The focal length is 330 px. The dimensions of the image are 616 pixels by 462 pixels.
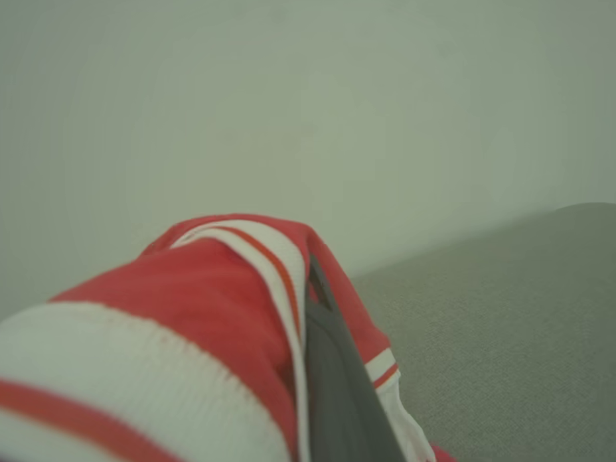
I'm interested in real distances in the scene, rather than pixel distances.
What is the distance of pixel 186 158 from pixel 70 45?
0.434 ft

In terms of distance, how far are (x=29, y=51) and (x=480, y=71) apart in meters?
0.504

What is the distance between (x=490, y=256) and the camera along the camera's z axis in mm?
448

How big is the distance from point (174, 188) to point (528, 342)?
39.1 centimetres

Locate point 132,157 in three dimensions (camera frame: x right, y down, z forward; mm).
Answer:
(-177, -74, 330)

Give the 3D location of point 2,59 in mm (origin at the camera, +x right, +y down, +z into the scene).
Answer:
(-251, -142, 260)

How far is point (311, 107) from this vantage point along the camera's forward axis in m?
0.385

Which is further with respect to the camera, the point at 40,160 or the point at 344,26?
the point at 344,26

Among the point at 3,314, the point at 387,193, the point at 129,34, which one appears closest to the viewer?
the point at 129,34

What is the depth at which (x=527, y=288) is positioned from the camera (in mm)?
380

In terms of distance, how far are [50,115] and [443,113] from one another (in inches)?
17.75

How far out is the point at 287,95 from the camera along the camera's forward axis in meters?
0.368

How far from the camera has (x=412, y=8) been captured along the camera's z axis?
1.246ft

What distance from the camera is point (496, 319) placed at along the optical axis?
1.091 feet

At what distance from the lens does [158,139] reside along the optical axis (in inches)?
13.13

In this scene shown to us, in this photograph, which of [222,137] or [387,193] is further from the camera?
[387,193]

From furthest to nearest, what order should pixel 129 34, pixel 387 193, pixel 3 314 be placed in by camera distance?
pixel 387 193 > pixel 3 314 > pixel 129 34

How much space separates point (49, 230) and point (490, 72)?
57.4cm

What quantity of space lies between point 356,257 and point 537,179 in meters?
0.398

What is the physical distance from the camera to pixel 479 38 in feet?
1.412

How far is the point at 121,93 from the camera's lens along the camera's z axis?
305mm

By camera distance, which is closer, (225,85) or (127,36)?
(127,36)

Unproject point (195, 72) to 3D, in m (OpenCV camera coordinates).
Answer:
(-0.109, -0.154, 0.323)
